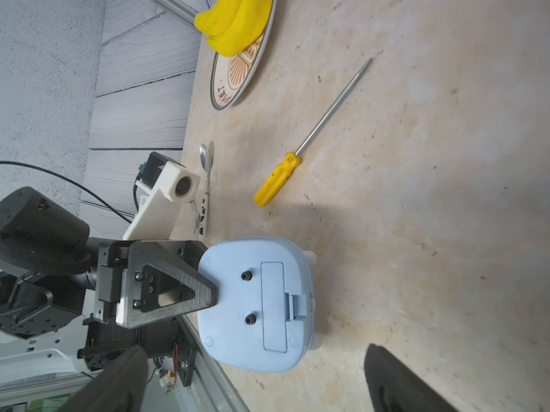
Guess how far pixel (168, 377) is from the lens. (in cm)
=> Approximately 39.8 cm.
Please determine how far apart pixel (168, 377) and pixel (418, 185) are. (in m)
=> Approximately 0.488 m.
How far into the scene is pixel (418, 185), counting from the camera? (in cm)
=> Approximately 15.1 cm.
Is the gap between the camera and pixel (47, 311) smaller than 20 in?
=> Yes.
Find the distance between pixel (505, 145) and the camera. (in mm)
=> Approximately 124 mm.
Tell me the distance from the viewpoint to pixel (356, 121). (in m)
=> Approximately 0.194 m.
